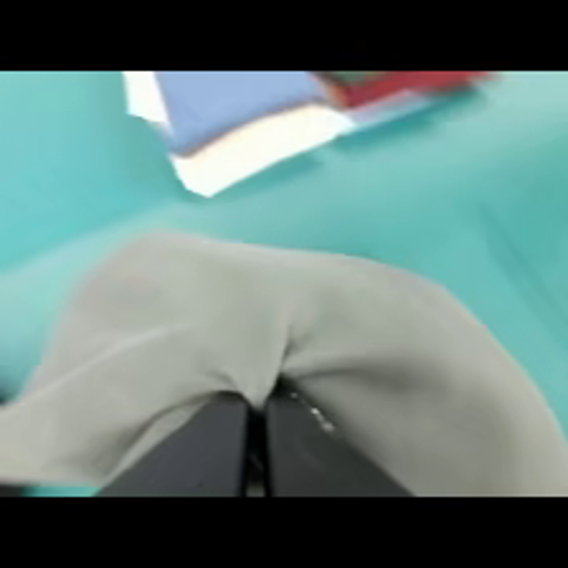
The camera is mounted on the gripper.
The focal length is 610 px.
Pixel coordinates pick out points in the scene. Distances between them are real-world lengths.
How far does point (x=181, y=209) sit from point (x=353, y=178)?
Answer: 20.1 cm
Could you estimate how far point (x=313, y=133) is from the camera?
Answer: 72.3 cm
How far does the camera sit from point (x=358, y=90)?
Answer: 73.0 cm
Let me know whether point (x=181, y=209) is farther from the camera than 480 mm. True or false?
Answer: true
